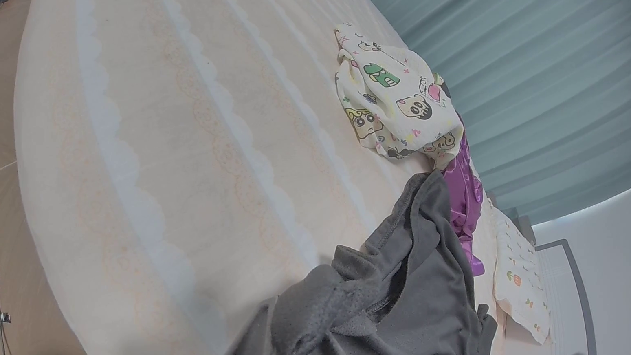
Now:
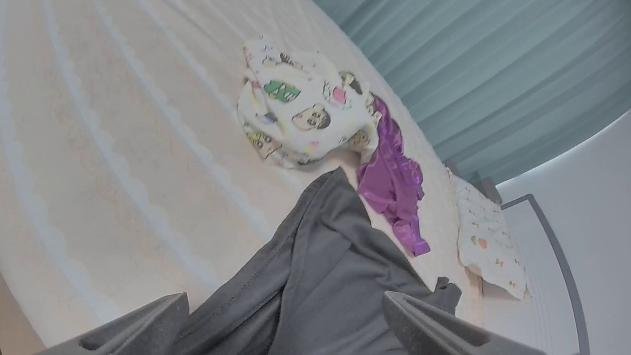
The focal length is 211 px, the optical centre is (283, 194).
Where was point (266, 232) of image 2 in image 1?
[365, 213]
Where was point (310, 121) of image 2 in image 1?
[413, 109]
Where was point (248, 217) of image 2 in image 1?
[349, 194]
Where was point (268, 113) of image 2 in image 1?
[368, 94]
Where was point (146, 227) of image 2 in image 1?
[247, 175]
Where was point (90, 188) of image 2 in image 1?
[183, 111]
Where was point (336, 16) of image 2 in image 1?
[398, 27]
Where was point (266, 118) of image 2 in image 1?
[366, 98]
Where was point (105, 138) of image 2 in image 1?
[207, 65]
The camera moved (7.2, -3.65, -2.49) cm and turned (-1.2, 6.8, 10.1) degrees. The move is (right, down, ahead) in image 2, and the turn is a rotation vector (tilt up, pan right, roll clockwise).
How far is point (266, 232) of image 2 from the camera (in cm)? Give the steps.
In image 1: (365, 213)
Lens distortion: small
With the camera's turn undone = (365, 213) rotated by (1.2, -6.8, -10.1) degrees = (339, 196)
Disparity in x = 339 - 266 = 73 px
Pixels from centre = 339 - 283 = 56 px
Depth = (focal length * move right - pixels from centre * move ahead) / disparity = (211 * 7.2 - 56 * (-2.49)) / 73 = (1519.2 - (-139.44)) / 73 = 1658.64 / 73 = 22.7 cm
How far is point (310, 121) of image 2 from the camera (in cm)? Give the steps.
In image 1: (413, 109)
Lens distortion: too large to triangulate
Depth ~ 25.1 cm
